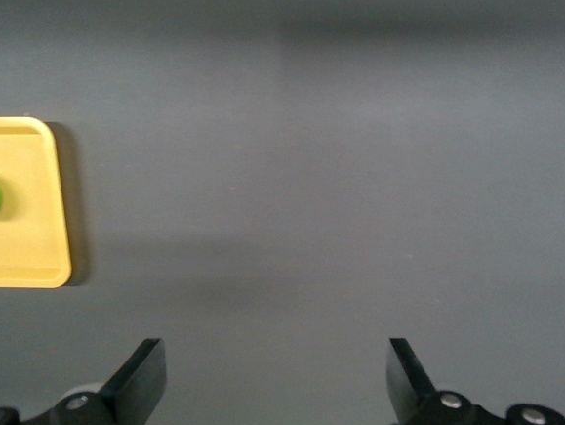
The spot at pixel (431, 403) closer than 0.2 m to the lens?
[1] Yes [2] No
1
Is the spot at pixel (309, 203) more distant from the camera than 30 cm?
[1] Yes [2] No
1
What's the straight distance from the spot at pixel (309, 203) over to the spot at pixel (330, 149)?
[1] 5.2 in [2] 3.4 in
2
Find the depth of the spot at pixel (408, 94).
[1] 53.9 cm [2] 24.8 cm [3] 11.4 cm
1
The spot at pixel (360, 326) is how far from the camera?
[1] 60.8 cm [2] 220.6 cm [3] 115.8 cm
1
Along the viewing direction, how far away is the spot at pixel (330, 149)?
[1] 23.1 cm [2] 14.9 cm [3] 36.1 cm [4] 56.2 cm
4
